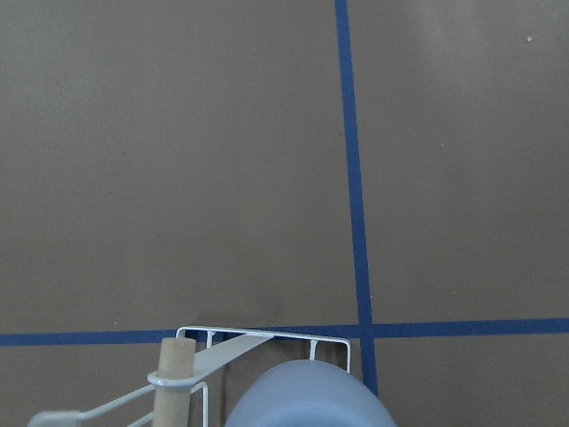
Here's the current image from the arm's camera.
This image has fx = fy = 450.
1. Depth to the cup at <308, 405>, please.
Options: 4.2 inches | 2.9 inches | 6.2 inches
6.2 inches
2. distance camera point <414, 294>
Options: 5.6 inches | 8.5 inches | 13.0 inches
13.0 inches
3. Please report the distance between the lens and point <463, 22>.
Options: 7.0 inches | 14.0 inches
14.0 inches
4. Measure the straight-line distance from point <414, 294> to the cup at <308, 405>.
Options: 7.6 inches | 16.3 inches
7.6 inches
